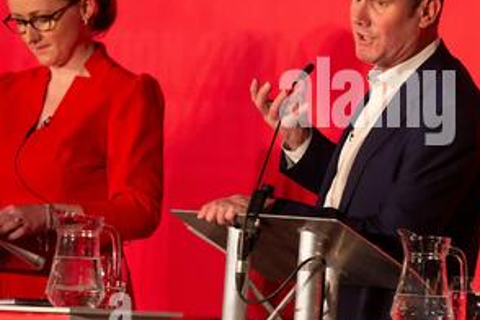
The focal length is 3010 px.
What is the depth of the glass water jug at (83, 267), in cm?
773.0
